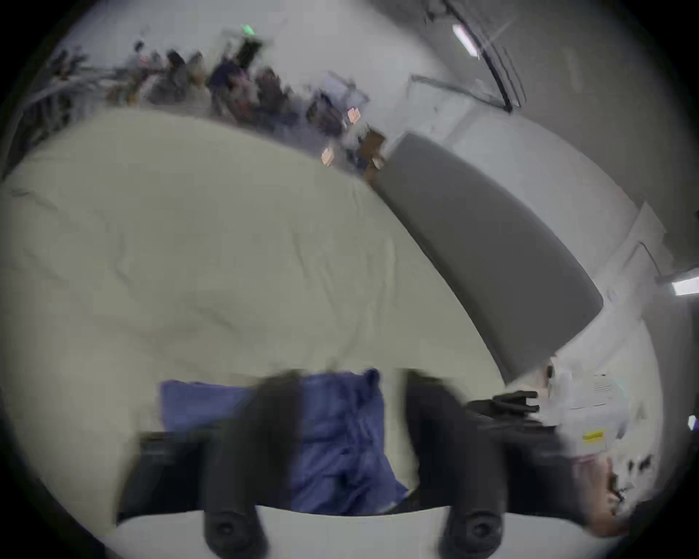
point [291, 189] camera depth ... 655mm.
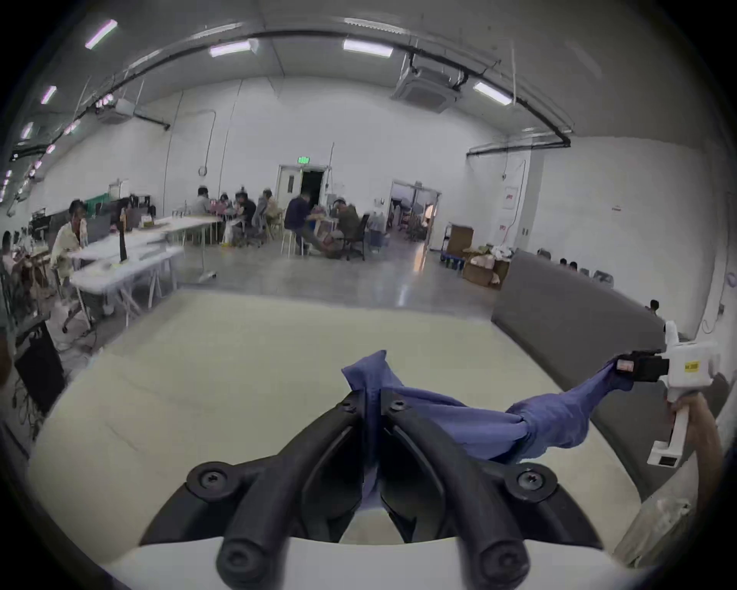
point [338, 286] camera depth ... 2821mm.
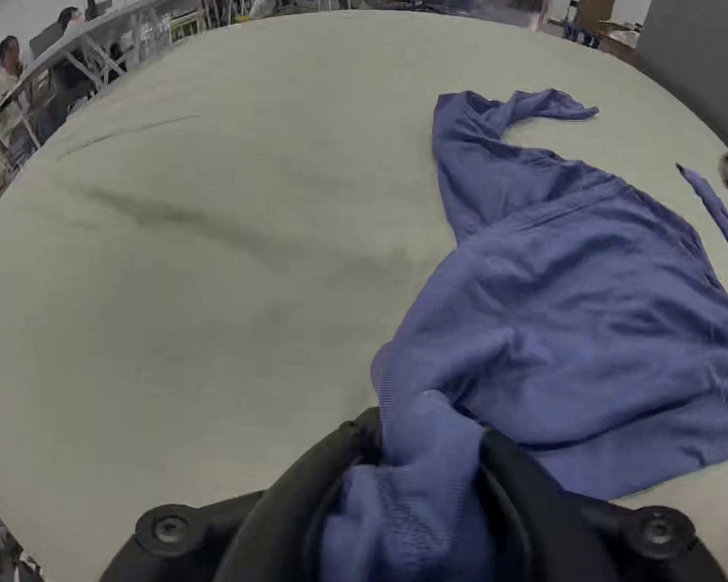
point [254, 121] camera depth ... 308mm.
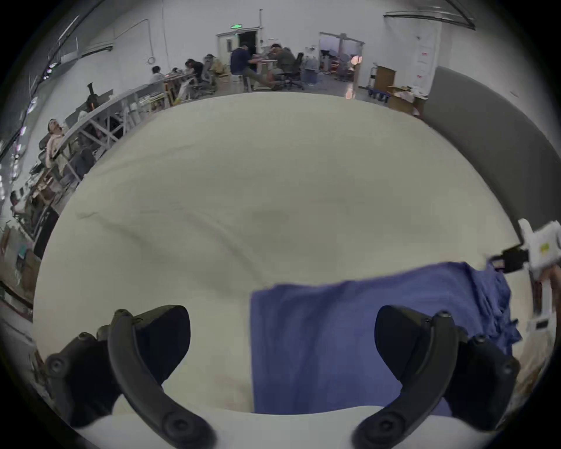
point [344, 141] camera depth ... 379mm.
